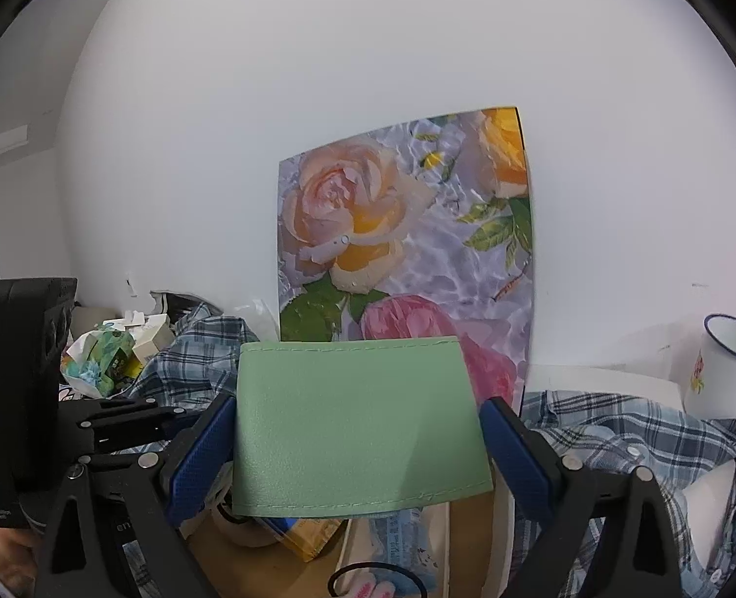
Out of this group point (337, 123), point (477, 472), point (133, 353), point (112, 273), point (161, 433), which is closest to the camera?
point (477, 472)

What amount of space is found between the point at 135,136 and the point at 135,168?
0.094 metres

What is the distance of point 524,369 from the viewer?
0.232 meters

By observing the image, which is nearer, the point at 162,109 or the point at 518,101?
the point at 518,101

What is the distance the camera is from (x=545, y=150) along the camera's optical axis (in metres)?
0.252

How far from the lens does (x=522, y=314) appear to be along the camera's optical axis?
0.230 meters

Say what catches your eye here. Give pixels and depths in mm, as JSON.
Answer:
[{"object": "pale green leather pouch", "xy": [359, 426], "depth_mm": 100}, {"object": "yellow packet", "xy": [310, 534], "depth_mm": 155}, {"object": "blue packet", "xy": [398, 539], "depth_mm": 134}]

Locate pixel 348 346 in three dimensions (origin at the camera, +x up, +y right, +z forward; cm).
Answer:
(-1.9, -0.8, 11.9)

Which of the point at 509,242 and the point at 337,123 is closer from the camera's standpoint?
the point at 509,242

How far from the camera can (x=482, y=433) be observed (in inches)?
3.98

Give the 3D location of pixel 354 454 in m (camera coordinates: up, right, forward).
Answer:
(-0.054, -0.004, 0.095)

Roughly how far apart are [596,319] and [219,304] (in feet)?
2.128

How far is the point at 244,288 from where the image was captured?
520mm

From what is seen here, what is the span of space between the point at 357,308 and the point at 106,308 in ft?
4.809

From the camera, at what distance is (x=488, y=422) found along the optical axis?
0.098 metres

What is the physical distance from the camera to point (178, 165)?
0.501m

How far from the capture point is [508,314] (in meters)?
0.237

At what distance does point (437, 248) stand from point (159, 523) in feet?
0.882
